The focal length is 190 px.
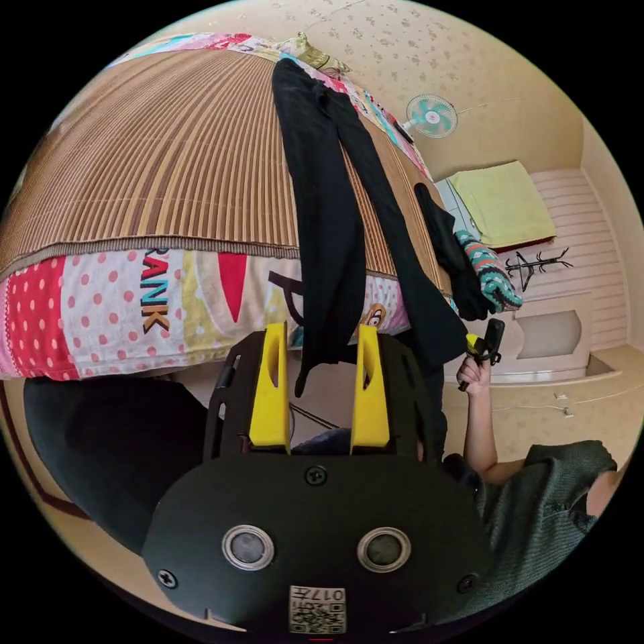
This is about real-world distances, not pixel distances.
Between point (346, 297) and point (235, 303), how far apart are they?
0.474 feet

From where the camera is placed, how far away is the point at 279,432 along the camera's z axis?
63 millimetres

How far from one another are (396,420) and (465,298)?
861 mm

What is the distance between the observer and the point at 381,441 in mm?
61

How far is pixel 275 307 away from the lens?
0.192 meters

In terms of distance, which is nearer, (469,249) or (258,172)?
(258,172)

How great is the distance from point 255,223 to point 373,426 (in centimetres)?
20.1

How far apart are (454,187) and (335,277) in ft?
7.347

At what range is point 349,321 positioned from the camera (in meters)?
0.259

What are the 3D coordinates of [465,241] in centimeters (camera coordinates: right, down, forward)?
(64.1, -39.5, 66.8)

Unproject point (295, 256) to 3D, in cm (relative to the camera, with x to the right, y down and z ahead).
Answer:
(-3.2, -7.9, 19.8)

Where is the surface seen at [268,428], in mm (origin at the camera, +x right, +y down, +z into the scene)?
(-21, 38, 64)

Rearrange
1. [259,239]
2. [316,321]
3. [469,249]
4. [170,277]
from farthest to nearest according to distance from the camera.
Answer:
[469,249], [316,321], [259,239], [170,277]

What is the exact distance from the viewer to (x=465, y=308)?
2.373 ft

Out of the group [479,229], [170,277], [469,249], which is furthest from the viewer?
[479,229]

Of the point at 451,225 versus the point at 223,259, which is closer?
the point at 223,259

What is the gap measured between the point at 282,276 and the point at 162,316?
4.74 inches

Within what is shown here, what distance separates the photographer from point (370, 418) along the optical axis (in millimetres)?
68

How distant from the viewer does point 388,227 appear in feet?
1.144

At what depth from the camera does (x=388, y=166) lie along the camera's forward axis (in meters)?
0.486

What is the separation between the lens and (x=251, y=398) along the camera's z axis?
2.90 inches

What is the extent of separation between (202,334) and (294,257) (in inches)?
4.81

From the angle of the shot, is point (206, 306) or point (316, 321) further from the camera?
point (316, 321)
